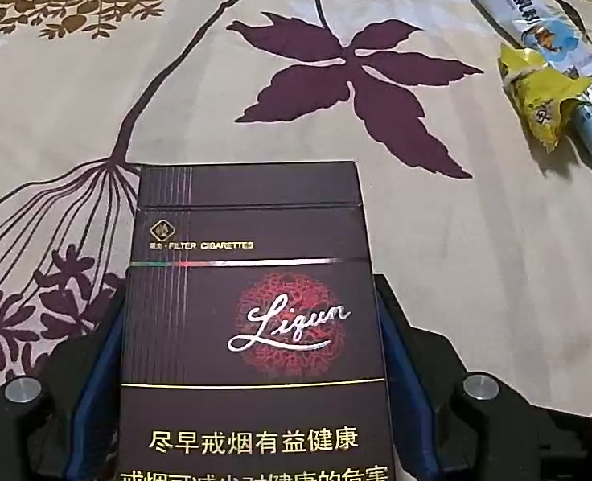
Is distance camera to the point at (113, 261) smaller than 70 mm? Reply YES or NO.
NO.
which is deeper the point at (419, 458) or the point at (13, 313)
The point at (13, 313).
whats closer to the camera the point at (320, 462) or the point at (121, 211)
The point at (320, 462).
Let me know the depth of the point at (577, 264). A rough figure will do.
About 171 mm.
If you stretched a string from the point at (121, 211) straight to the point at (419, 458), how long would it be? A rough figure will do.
About 136 mm.
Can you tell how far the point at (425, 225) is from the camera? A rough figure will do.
About 178 mm.
